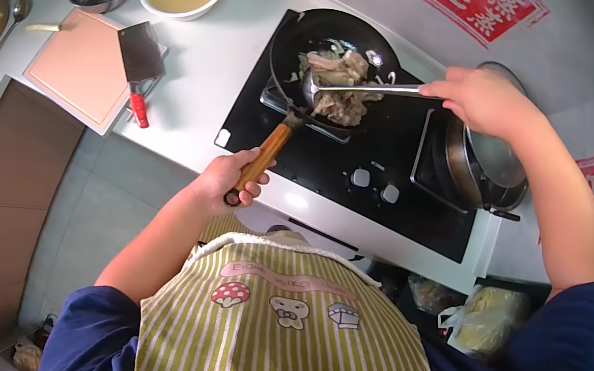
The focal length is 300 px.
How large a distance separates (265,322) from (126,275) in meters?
0.209

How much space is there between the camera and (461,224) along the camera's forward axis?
0.788 m

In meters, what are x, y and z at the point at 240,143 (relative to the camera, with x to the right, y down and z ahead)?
(-0.133, -0.099, 0.702)

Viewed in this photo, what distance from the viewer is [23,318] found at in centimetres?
100.7

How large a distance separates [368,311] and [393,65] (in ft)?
1.831

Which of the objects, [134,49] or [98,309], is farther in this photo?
[134,49]

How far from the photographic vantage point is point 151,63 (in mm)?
610

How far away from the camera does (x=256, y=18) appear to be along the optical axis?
72.4cm

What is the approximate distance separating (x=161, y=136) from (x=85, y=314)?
0.467 m

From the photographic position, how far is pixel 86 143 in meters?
1.267

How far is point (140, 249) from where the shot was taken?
366 millimetres

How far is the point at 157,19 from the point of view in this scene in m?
0.636

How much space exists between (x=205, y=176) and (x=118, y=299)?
0.711ft

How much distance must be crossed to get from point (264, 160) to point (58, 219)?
138.3 centimetres

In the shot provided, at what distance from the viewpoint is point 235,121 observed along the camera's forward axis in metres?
0.683

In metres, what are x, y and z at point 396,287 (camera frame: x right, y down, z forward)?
(0.480, 0.479, 1.314)

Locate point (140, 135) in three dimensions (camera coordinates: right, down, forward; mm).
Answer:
(-364, -119, 629)

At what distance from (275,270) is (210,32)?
0.636m

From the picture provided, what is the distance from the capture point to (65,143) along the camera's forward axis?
1.175m
